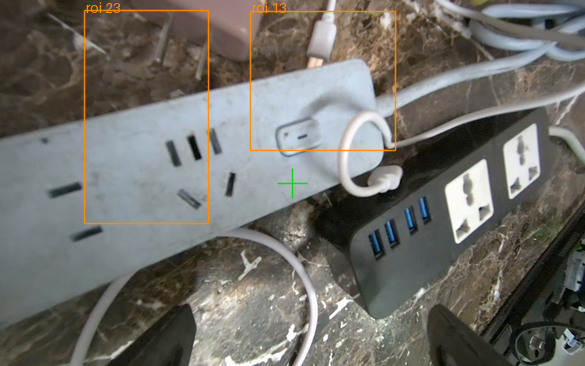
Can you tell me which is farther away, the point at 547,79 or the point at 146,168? The point at 547,79.
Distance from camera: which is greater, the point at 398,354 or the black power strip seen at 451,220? The point at 398,354.
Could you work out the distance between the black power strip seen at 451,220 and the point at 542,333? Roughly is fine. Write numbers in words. Two hundred millimetres.
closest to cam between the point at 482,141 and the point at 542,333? The point at 482,141.
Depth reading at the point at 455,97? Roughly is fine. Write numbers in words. One hundred fifty-two millimetres.
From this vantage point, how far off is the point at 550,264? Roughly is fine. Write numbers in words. Two hundred fourteen millimetres.
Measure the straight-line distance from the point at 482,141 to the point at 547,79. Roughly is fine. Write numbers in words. One hundred thirty-four millimetres.
